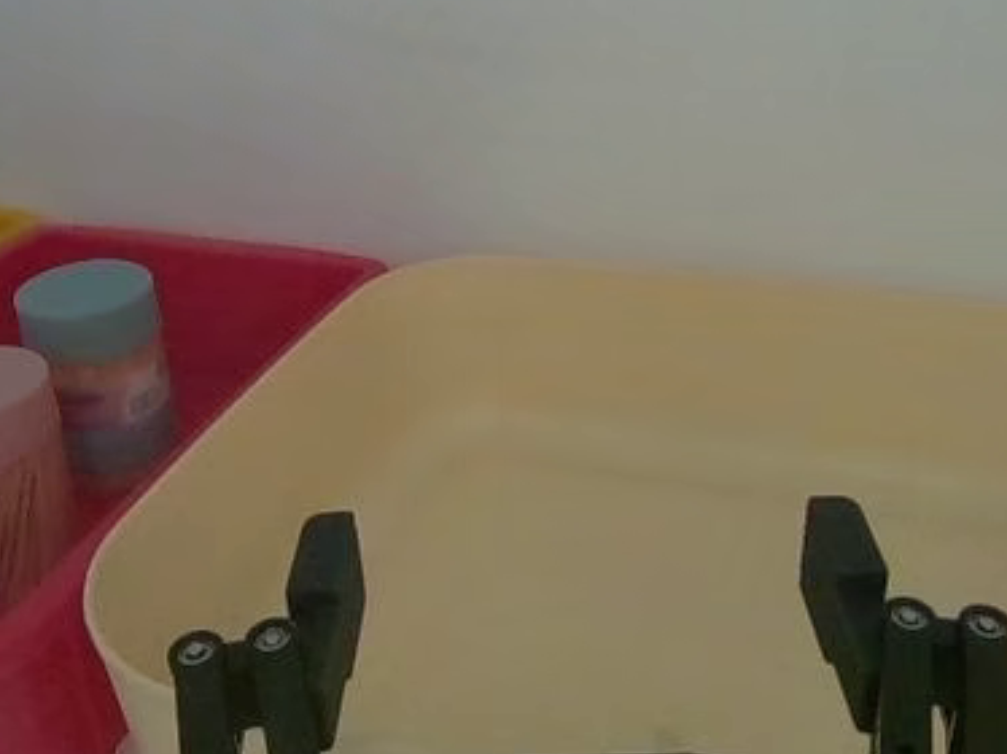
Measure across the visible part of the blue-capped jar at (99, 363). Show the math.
Actual span ≈ 8.6 cm
Endpoints: (77, 262), (126, 480)
Span in pixels = √((126 − 77)² + (480 − 262)²) = 223 px
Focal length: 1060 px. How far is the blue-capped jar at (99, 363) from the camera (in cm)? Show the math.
Distance from the camera = focal length × actual span ÷ span in pixels = 1060 × 8.6 ÷ 223 = 40.9 cm
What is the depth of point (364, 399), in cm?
40.8
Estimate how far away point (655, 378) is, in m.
0.43
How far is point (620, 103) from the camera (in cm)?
41.1
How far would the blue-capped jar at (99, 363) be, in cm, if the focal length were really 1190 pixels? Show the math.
Distance from the camera = focal length × actual span ÷ span in pixels = 1190 × 8.6 ÷ 223 = 45.9 cm
